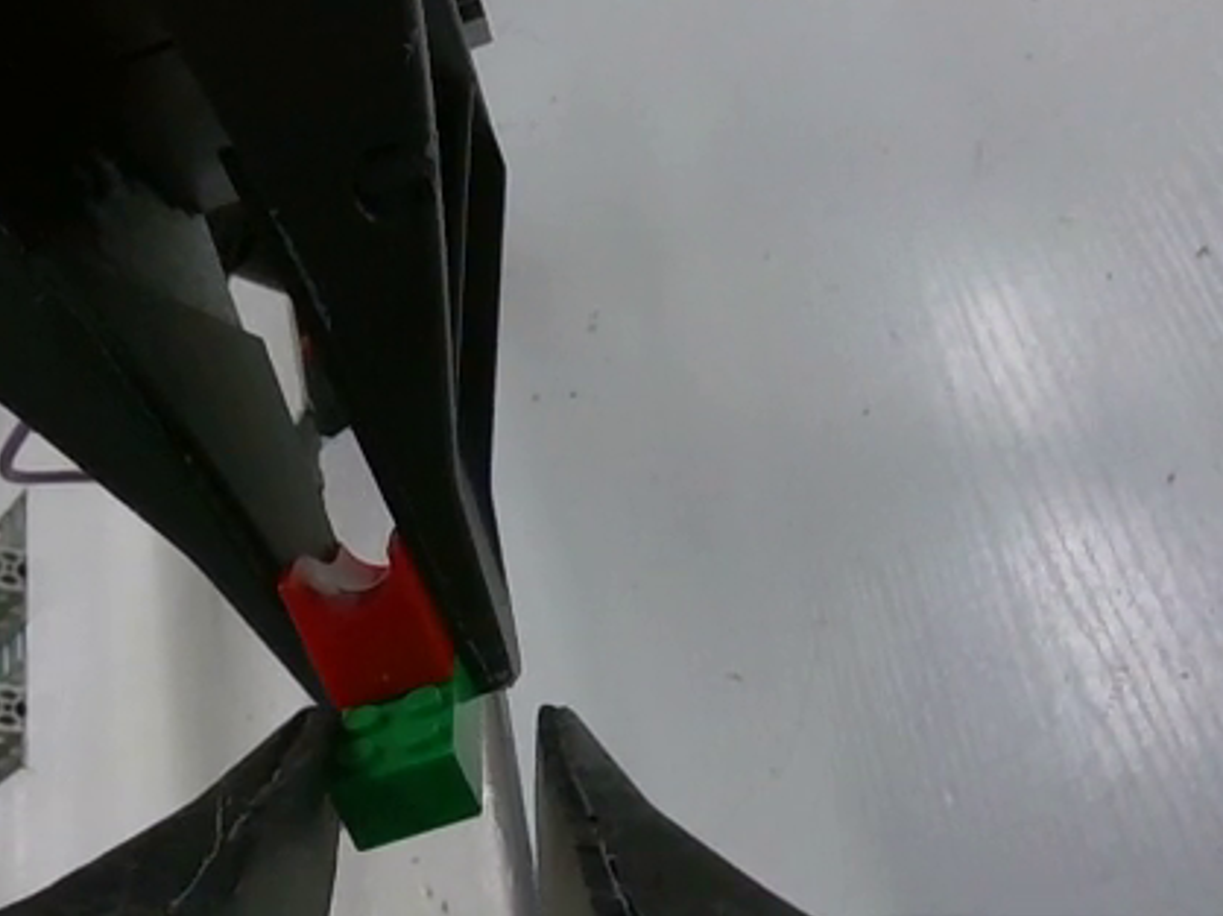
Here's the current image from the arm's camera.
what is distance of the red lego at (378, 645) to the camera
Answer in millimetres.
It's roughly 142 millimetres from the lens.
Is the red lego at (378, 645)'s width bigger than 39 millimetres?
No
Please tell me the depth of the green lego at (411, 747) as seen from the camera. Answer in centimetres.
I'd estimate 13 centimetres.
